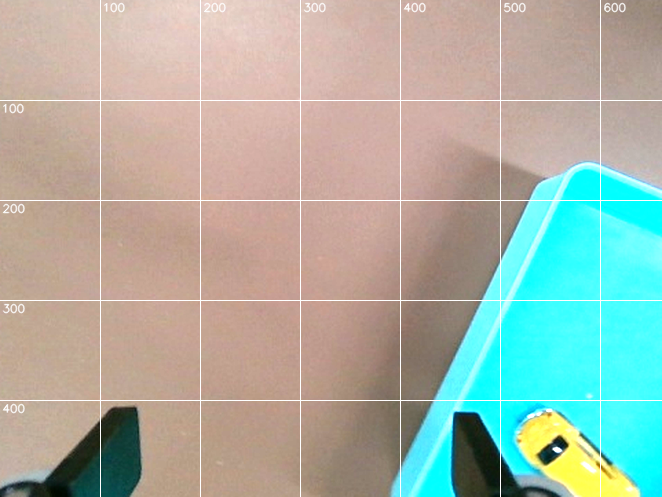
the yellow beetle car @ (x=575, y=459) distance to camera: 16.0 in
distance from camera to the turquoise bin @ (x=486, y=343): 13.2 in
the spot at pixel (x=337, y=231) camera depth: 17.4 in
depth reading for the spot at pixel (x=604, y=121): 15.8 in
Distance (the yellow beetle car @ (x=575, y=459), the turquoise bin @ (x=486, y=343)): 6.0 in
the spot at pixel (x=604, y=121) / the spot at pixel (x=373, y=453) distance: 13.0 in
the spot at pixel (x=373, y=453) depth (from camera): 18.3 in
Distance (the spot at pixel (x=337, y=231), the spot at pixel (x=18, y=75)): 12.3 in
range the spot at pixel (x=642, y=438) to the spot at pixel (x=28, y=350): 21.3 in
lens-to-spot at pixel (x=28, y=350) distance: 19.6 in
